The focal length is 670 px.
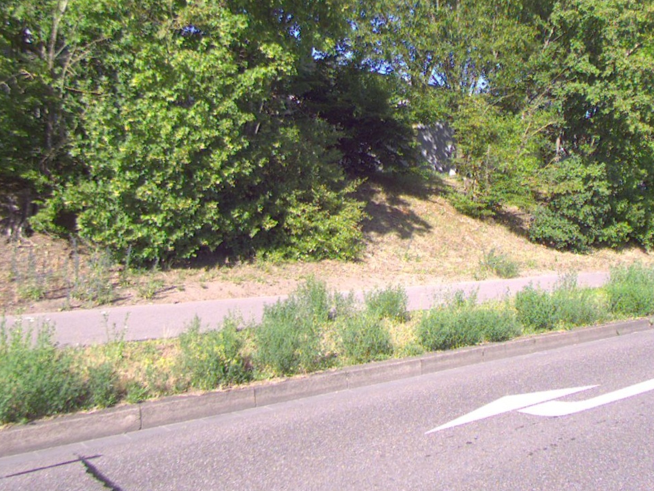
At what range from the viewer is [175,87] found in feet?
33.2

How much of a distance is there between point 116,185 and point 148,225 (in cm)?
100

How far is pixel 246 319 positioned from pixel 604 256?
44.0 feet

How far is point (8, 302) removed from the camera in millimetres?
8603

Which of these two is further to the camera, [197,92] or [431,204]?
[431,204]

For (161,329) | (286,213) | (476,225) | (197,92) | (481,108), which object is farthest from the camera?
(481,108)

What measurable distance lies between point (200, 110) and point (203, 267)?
8.25ft

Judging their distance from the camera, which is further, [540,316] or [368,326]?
[540,316]

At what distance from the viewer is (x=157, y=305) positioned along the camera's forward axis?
30.1 ft

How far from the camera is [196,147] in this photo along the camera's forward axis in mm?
10194

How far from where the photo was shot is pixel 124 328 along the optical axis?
764 cm

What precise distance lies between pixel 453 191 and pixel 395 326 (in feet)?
38.3

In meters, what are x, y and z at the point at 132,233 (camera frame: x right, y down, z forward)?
(-2.89, -0.18, 10.16)

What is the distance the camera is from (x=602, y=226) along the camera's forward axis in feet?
64.3

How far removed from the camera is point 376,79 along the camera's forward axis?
15.6 metres

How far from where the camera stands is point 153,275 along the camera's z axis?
10400 millimetres

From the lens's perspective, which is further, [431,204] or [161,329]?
[431,204]

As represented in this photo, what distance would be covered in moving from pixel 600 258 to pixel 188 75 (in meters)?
12.5

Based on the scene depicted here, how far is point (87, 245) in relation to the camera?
34.5 feet

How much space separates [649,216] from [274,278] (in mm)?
13994

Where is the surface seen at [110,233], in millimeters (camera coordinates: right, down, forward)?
(-3153, -180, 9964)

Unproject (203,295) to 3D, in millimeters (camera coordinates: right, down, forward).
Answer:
(-1823, 705, 10158)

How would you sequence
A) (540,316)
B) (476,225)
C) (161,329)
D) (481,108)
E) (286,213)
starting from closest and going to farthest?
(161,329)
(540,316)
(286,213)
(476,225)
(481,108)
